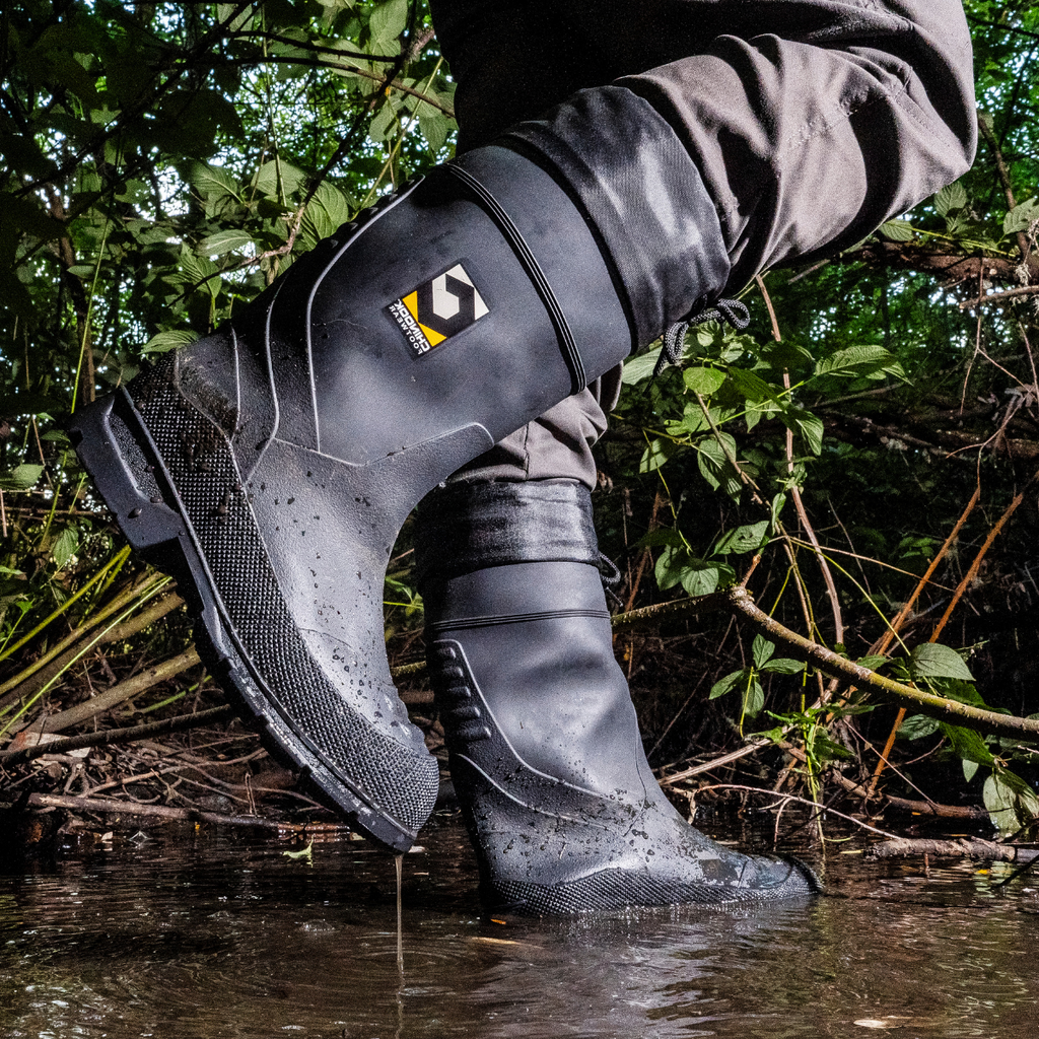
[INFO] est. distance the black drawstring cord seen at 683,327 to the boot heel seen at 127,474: 15.4 inches
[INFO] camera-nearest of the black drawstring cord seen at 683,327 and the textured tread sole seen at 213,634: The textured tread sole
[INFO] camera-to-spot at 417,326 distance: 35.7 inches
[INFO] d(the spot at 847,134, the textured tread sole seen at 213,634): 18.8 inches
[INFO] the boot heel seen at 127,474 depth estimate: 34.6 inches
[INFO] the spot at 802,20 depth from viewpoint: 38.3 inches
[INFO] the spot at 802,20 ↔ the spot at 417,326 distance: 12.1 inches
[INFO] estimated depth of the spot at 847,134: 37.9 inches
